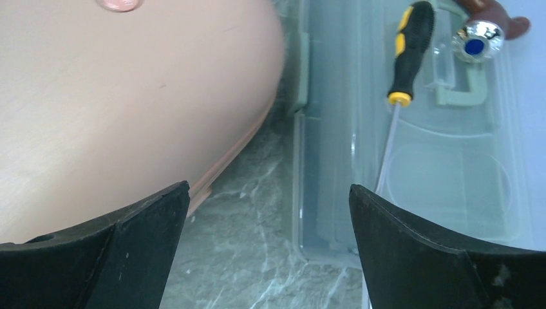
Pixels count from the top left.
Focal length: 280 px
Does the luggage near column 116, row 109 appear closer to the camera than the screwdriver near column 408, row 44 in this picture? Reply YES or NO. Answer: YES
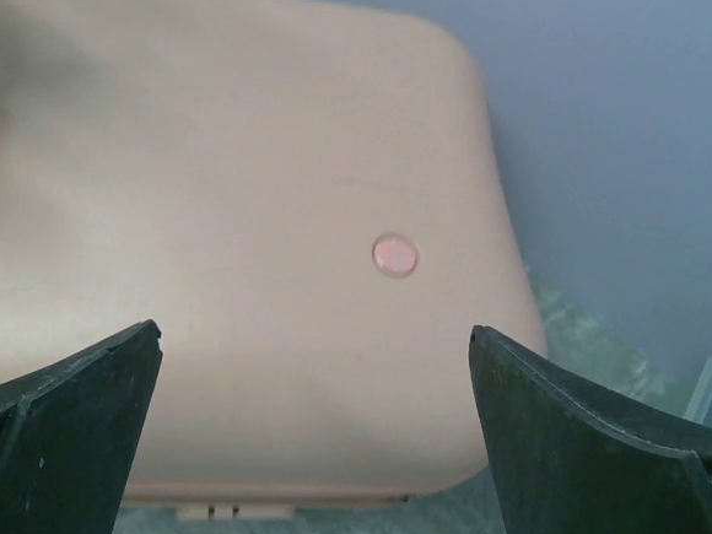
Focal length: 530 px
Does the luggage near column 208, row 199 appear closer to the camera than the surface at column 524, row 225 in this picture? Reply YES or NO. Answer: YES
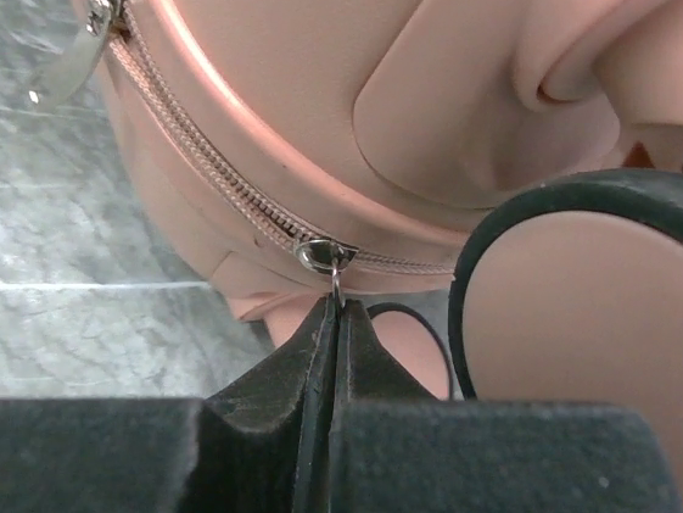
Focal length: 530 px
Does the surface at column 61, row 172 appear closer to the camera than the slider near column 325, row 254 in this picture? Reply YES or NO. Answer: NO
